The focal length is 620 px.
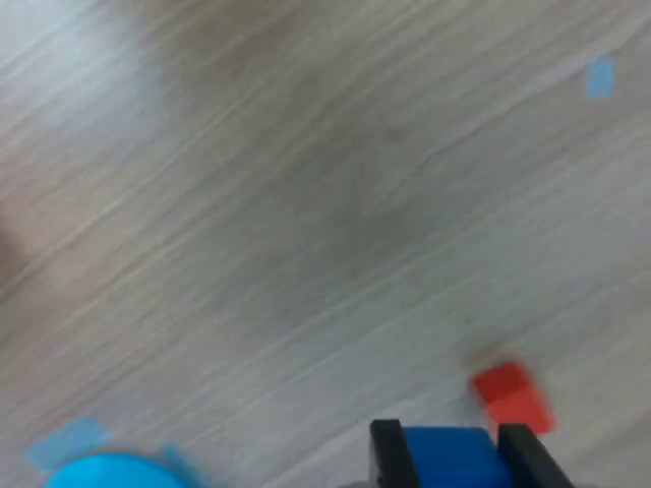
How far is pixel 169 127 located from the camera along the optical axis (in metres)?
0.267

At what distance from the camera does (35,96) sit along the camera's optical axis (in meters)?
0.263

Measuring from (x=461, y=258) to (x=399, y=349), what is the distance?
0.053 m

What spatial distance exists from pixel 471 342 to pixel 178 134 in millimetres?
165

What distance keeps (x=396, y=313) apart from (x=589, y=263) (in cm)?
9.0

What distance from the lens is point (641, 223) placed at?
279 millimetres

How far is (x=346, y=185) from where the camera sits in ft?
0.900

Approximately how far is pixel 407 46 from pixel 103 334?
0.190 meters

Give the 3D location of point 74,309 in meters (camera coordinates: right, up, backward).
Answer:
(-0.116, -0.030, -0.292)

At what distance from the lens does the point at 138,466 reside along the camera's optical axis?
30.8cm

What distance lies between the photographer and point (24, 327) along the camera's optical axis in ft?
0.968

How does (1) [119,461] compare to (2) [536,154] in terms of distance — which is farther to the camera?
(1) [119,461]

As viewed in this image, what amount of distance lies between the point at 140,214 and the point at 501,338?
0.177 meters

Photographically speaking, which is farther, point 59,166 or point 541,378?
point 541,378

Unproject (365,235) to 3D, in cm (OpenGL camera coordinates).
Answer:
(1.9, 0.5, -28.1)

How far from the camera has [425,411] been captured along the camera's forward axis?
30.8 cm

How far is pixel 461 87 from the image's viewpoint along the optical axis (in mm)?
262

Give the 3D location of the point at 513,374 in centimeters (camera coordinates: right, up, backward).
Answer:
(8.7, -6.0, -29.0)

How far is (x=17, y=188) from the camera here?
0.275m

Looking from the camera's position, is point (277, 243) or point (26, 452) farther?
point (26, 452)

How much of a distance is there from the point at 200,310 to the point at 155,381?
0.146ft
